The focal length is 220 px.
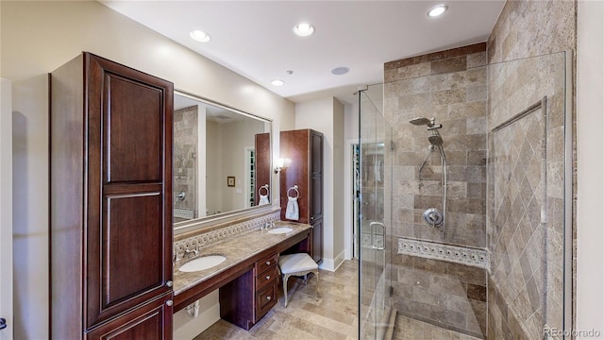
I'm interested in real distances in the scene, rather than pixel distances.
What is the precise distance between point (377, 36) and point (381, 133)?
0.88 meters

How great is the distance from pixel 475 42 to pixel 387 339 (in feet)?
9.45

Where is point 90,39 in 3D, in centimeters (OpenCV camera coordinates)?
(-143, -88, 151)

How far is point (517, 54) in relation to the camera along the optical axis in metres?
1.48

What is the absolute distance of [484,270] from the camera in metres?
2.07

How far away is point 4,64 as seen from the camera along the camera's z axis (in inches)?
46.7

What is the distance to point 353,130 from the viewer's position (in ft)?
13.1

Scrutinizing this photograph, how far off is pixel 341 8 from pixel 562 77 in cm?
131

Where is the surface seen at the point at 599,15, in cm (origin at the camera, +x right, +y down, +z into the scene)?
(106, -55, 80)

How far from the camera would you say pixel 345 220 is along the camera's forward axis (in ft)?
13.3

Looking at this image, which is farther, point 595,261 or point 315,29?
point 315,29

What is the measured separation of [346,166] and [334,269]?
1.75m

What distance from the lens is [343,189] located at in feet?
13.4

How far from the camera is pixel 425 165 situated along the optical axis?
2.31 m

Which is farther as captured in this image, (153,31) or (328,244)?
(328,244)

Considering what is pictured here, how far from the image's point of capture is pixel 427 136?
2299 millimetres

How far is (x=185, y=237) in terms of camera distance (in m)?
2.07

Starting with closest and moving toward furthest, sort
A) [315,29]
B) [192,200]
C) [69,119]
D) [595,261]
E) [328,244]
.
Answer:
[595,261]
[69,119]
[315,29]
[192,200]
[328,244]

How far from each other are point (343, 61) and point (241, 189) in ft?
6.29

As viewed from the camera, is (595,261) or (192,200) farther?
(192,200)

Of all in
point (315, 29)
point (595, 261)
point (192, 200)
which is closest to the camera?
point (595, 261)

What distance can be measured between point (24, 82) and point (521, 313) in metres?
3.22

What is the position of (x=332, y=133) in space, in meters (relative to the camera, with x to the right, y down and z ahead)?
(0.50, -0.59, 3.61)
